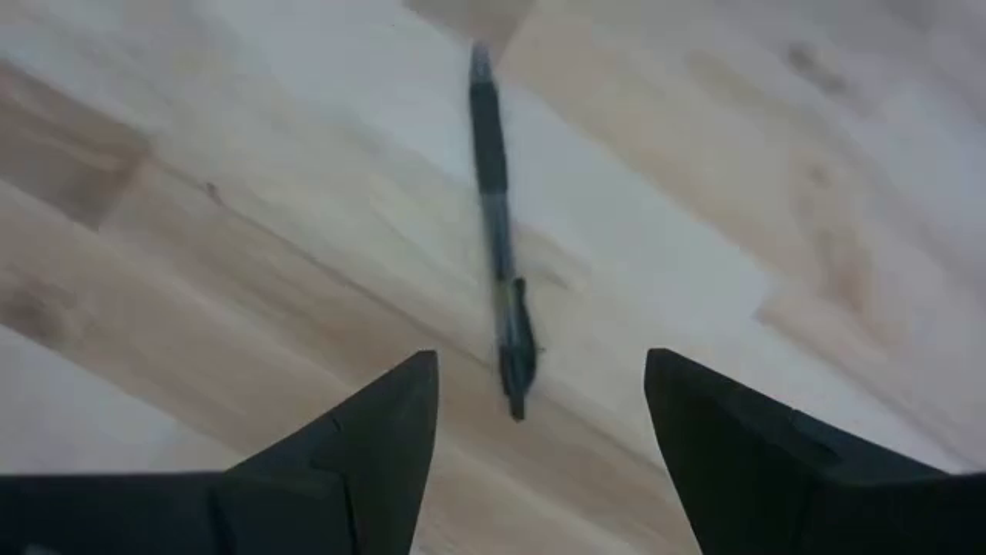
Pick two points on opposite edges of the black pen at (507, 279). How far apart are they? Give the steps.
Real span: about 15.1 cm
Edge pixels: (480, 42), (524, 417)
Span in pixels = sqrt((524 - 480)^2 + (417 - 42)^2) = 378 px
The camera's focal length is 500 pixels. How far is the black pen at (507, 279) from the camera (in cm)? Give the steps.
Depth = focal length * real span / span in pixels = 500 * 15.1 / 378 = 20.0 cm
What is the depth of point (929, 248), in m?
0.224
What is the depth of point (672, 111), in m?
0.207
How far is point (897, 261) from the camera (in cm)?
22.2
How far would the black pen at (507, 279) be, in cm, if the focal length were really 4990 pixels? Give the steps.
Depth = focal length * real span / span in pixels = 4990 * 15.1 / 378 = 199.3 cm
